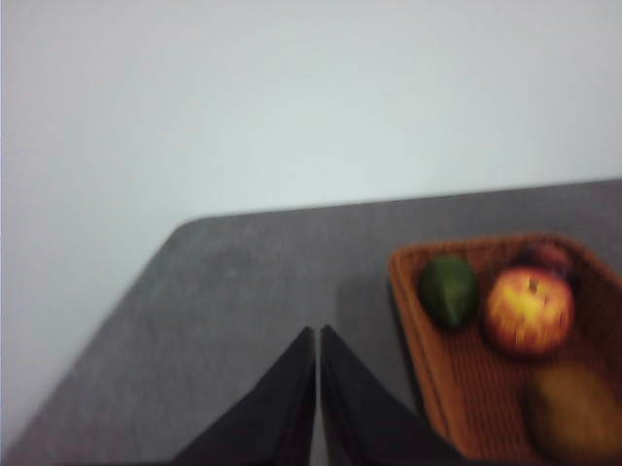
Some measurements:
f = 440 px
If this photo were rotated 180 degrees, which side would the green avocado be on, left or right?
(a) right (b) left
b
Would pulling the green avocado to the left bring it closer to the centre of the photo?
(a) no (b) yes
b
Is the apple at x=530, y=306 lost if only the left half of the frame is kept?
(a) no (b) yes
b
